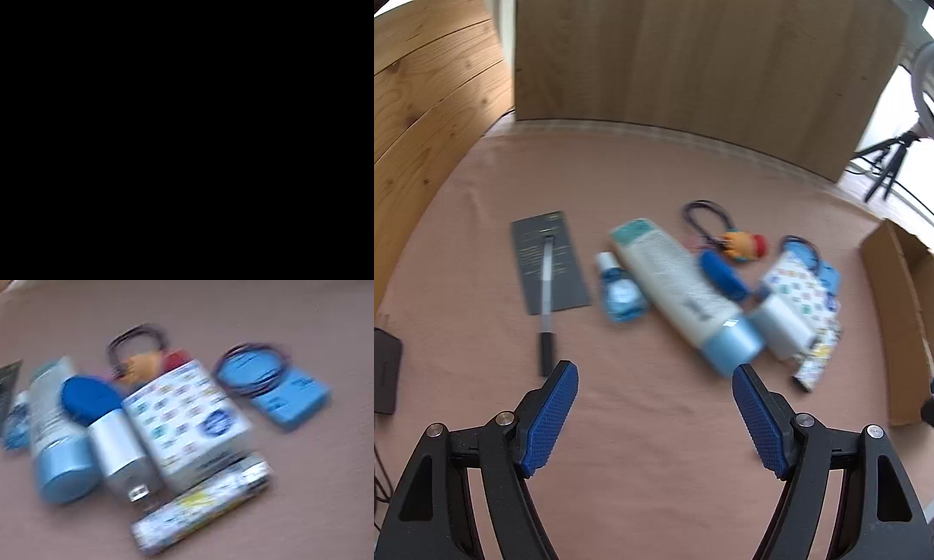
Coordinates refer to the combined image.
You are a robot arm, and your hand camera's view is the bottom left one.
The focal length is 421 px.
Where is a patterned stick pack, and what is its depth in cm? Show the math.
Location: (205, 505)
Endpoints: (137, 544), (267, 466)
Span in pixels = √((267 − 137)² + (544 − 466)²) = 152 px
Real span ≈ 8.5 cm
Distance = focal length × real span ÷ span in pixels = 421 × 8.5 ÷ 152 = 23.5 cm
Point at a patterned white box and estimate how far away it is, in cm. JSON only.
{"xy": [188, 423], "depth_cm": 23.7}
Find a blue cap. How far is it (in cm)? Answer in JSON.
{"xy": [91, 398], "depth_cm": 26.9}
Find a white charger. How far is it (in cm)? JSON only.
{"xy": [123, 453], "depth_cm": 22.8}
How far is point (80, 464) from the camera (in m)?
0.244
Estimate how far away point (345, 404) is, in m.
0.259
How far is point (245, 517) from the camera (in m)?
0.232
